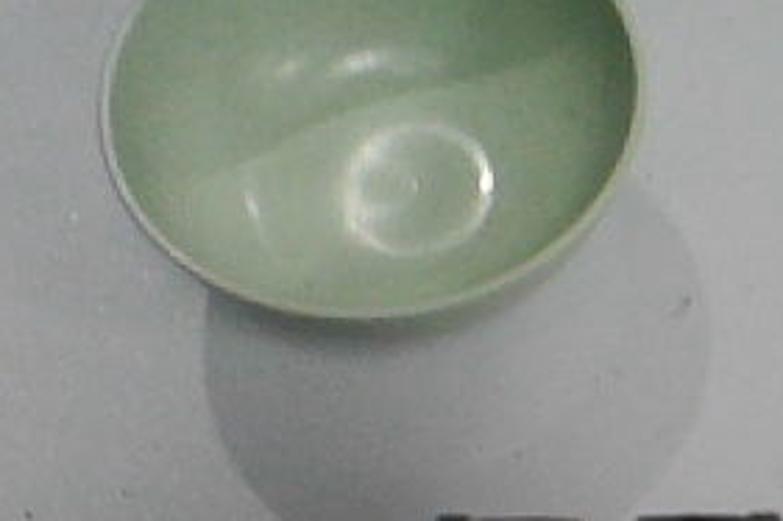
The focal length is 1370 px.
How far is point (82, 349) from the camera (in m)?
0.37
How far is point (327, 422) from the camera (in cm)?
36.2
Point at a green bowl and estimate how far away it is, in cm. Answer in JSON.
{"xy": [374, 107], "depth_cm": 41.3}
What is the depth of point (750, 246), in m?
0.39
